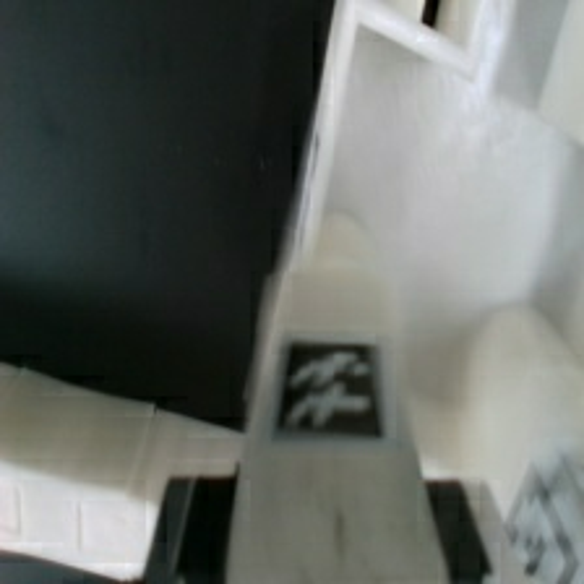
**Question:** The spot at pixel 514,199: less than 11 inches from camera?
**Answer:** Yes.

**Question:** Where along the depth axis is the spot at pixel 241,410, counting from the camera? Give it in inches. Just the number.
**Answer:** 6.3

**Question:** Can you tell how far the spot at pixel 256,113 is from the camera? Give it in inches. Just the number.
**Answer:** 5.3

**Question:** What depth does the camera see the spot at pixel 559,363 at? Give it in inches. Just the number.
**Answer:** 5.2

**Question:** how far away is the spot at pixel 84,84 from the camera in this shot
Give it in inches. Just the number.
**Answer:** 5.2

**Question:** Depth of the spot at pixel 494,285 from the viewer? Give it in inches. Just the number.
**Answer:** 5.7

**Question:** Checking: how far is the spot at pixel 84,84 from the spot at pixel 494,285? Give it in inches. Just the number.
**Answer:** 5.6

**Question:** Depth to the spot at pixel 428,74, please. Give it in inches. Just the number.
**Answer:** 5.1

